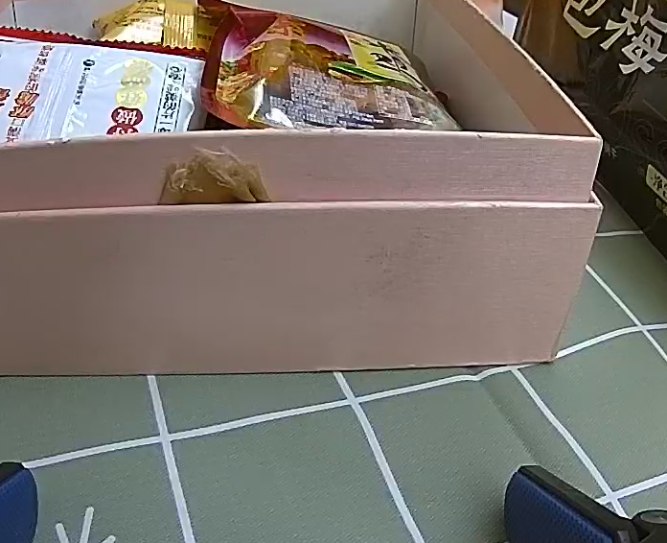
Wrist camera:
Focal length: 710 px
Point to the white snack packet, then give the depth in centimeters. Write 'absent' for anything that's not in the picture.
(69, 108), 19.6 cm
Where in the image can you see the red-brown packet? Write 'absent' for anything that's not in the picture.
(318, 80)
